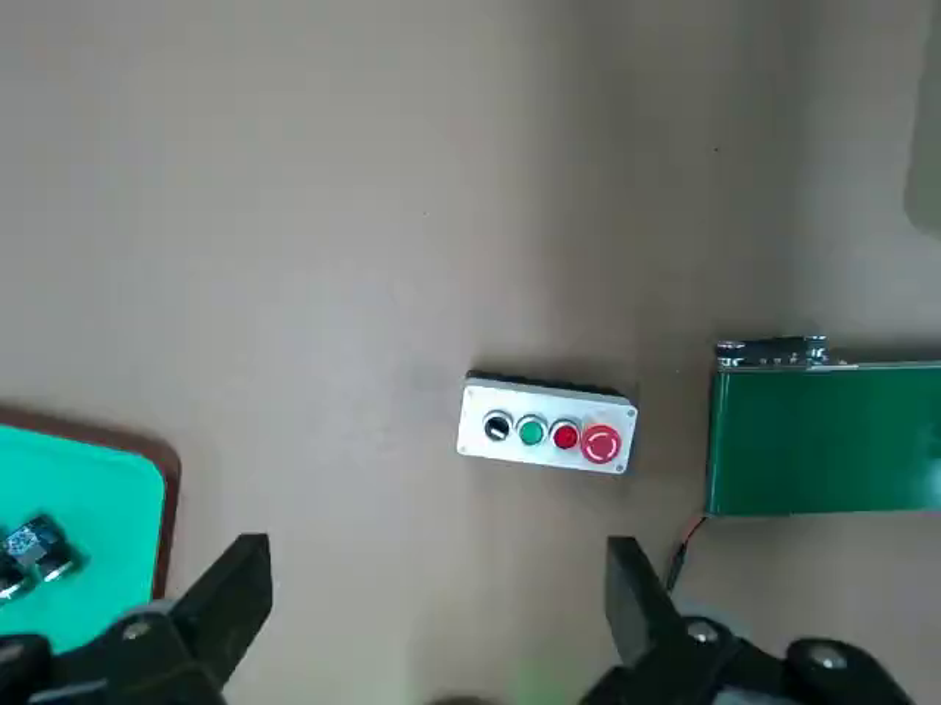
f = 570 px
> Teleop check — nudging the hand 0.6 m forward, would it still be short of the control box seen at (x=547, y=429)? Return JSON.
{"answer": false}
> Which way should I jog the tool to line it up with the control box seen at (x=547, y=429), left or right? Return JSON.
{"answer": "right"}
